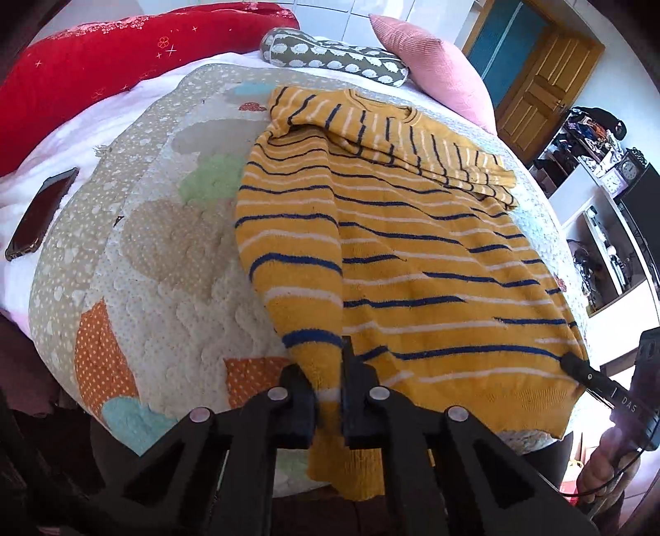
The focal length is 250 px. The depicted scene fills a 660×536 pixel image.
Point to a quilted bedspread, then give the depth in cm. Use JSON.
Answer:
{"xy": [165, 256], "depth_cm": 17.0}

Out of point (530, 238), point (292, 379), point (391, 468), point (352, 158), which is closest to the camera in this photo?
point (391, 468)

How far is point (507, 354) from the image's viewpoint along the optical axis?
0.529ft

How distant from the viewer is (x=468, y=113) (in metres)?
0.552

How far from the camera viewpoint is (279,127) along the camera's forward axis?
0.269 metres

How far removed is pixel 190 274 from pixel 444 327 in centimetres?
18.7

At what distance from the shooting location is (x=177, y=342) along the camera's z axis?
0.147 m

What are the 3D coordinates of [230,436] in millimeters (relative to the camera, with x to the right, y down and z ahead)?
(-31, 50, 64)

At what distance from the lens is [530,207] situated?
0.375 metres

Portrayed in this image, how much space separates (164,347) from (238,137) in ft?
0.856

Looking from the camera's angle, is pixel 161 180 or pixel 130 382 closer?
pixel 130 382

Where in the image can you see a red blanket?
(124, 62)

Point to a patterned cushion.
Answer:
(330,56)

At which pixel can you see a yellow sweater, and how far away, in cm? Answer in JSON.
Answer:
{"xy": [413, 248], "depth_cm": 20.9}

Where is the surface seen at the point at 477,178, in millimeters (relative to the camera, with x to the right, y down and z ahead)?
(219, -145, 303)

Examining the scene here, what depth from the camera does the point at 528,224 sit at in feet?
1.111

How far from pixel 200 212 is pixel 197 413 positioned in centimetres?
18.2

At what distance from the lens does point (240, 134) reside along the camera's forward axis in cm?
27.7

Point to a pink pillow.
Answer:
(433, 62)

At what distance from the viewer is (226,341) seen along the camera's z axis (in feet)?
0.515

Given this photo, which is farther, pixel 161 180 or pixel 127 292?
pixel 161 180

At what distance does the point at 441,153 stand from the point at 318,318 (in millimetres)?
331

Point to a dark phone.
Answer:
(41, 215)
